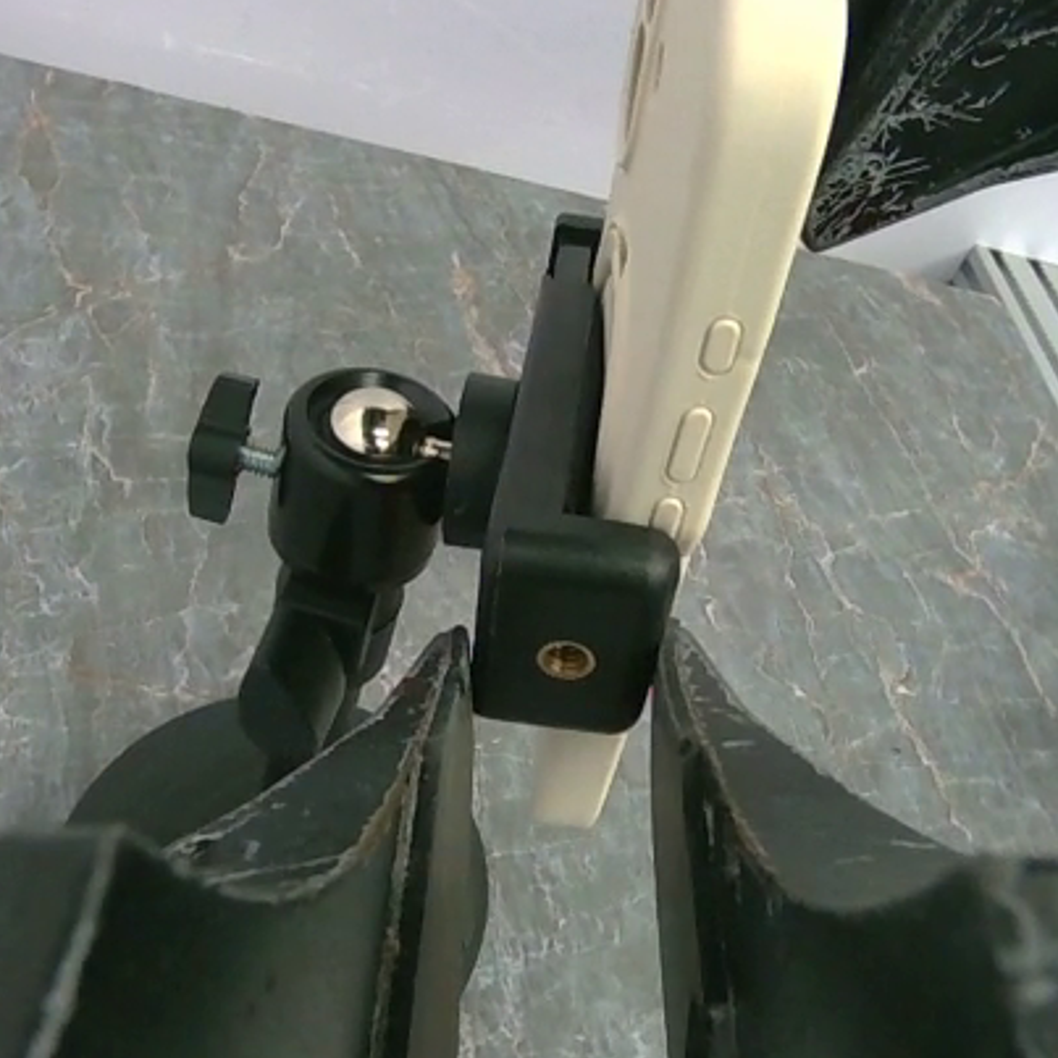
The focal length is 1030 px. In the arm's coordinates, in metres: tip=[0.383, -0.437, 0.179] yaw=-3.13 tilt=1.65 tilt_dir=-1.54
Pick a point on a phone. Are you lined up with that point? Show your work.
Phone: pixel (736, 53)
Spot straight below the gripper: (568, 651)
Gap right in the picture ≈ -0.004 m
Gap up in the picture ≈ 0.003 m
Picture right, in the arm's axes = (cos(yaw), sin(yaw)) = (cos(-3.13), sin(-3.13)) = (-1.000, -0.012)
Picture up, in the arm's axes = (-sin(yaw), cos(yaw)) = (0.012, -1.000)
Move = gap right × picture right + gap up × picture up = -0.004 × (-1.000, -0.012) + 0.003 × (0.012, -1.000) = (0.004, -0.003) m
New position = tip + move = (0.383, -0.437) + (0.004, -0.003) = (0.387, -0.440) m
Length of the move = √(0.004² + (-0.003)²) = 0.005 m
Lined up (within 0.02 m)? 0.005 < 0.02, so yes
